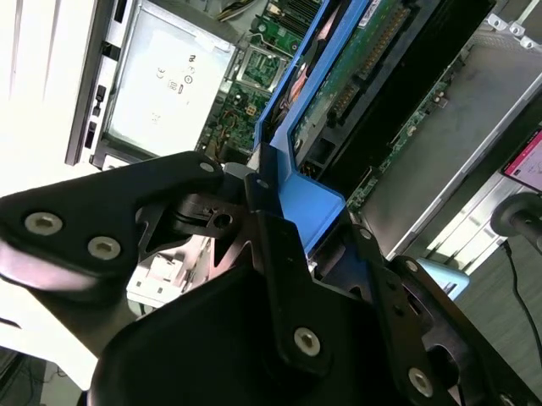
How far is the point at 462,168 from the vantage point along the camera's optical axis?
31.2 cm

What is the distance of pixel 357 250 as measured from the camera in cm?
11.2

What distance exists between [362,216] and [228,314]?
44.6 cm

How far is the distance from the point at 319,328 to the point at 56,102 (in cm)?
49.9

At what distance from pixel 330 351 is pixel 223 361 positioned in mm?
21

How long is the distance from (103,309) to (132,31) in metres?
0.255

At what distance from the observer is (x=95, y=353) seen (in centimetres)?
6.1

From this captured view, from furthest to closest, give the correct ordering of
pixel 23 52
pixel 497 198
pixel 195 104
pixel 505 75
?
pixel 497 198 > pixel 23 52 > pixel 505 75 > pixel 195 104

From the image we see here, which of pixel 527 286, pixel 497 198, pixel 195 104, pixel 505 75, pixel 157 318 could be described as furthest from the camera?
pixel 527 286

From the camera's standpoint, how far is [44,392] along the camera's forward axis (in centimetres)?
194.9

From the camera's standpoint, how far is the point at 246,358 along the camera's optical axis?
0.208 ft

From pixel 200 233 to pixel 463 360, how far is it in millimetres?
84

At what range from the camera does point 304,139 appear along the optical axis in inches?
5.57

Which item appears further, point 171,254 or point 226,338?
point 171,254

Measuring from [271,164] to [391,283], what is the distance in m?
0.069

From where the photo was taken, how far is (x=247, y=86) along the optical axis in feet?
1.358

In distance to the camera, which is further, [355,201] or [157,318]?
[355,201]

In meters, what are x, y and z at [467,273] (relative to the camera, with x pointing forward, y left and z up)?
(0.600, -0.358, -0.132)

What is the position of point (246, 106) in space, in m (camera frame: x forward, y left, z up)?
(0.428, 0.031, 0.120)

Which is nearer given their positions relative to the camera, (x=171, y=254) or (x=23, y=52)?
(x=23, y=52)

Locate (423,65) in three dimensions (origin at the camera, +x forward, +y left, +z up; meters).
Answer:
(0.115, -0.053, 0.047)

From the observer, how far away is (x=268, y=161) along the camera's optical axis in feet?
0.468

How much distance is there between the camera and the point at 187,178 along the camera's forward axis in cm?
9.8
